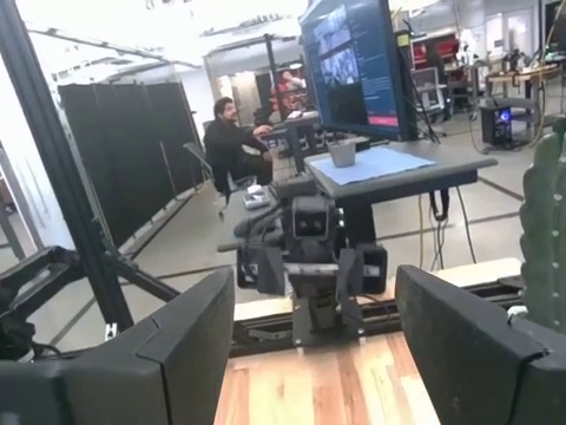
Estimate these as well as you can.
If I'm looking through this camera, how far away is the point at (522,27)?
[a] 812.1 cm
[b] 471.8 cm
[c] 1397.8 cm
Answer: [b]
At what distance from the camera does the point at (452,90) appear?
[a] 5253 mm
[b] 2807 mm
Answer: [a]
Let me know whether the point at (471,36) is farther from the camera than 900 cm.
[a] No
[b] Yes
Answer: [a]
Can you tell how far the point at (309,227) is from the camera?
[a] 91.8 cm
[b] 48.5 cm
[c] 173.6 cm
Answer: [b]
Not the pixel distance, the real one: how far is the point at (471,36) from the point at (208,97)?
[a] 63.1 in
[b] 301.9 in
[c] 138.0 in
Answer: [c]
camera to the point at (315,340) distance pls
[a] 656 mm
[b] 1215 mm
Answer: [a]
